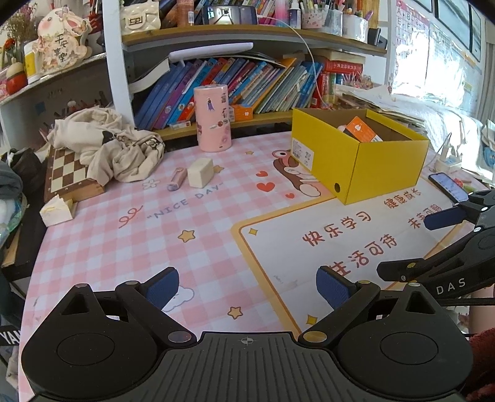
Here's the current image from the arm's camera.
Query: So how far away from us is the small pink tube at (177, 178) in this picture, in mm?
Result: 435 millimeters.
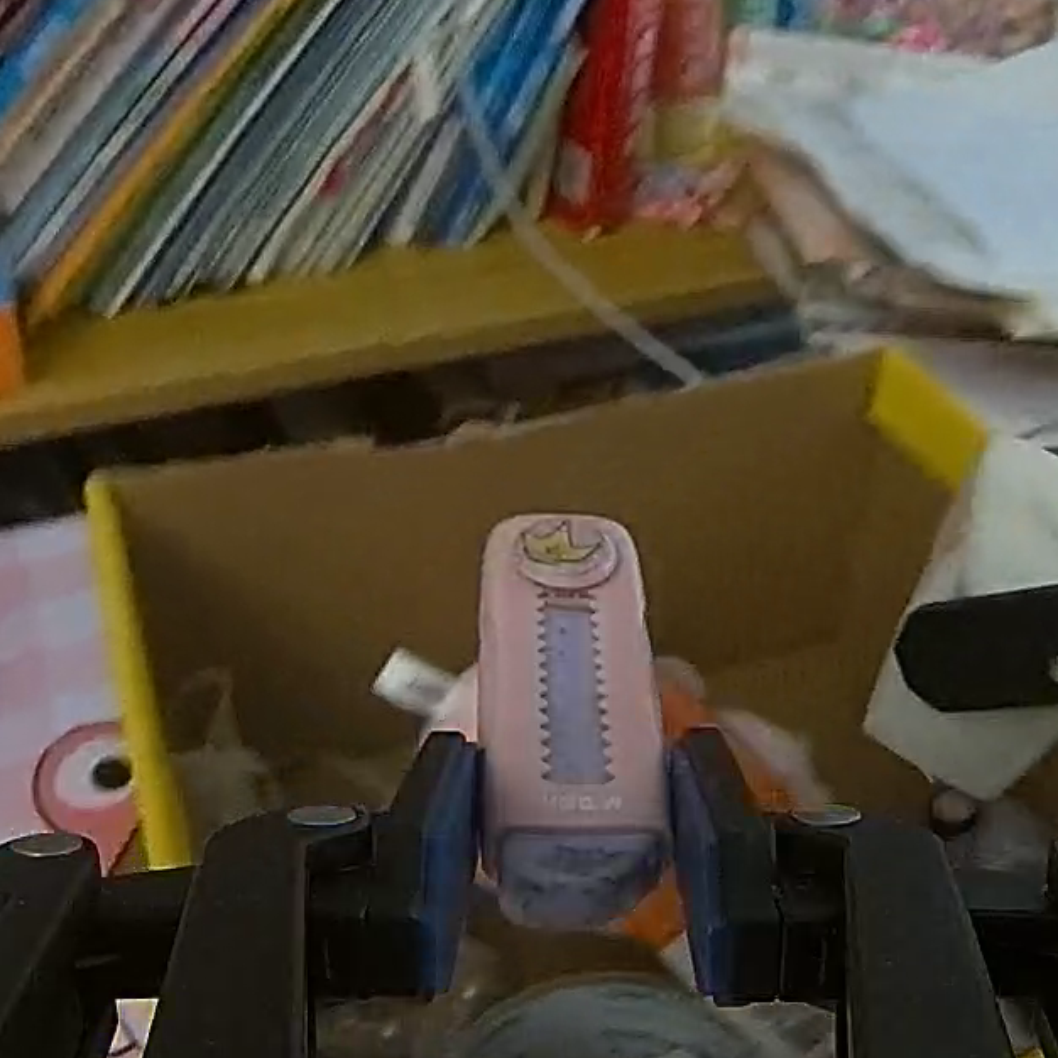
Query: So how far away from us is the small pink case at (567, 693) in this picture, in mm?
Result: 157 millimeters.
